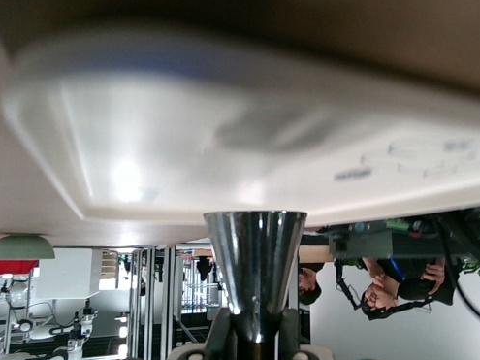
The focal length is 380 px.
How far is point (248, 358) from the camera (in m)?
0.136
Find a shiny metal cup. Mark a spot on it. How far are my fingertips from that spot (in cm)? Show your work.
Where the fingertips would meet: at (256, 344), depth ≈ 16.4 cm
Shiny metal cup: at (254, 242), depth ≈ 13.3 cm
Forward = object depth − fingertip depth = 13.3 − 16.4 = -3.1 cm
Right of the fingertips ≈ 0.1 cm
Down from the fingertips ≈ -4.8 cm
Distance = √(forward² + right² + down²) = √((-3.1)² + 0.1² + (-4.8)²) = 5.7 cm
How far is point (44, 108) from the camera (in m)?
0.091
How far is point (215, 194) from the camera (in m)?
0.268
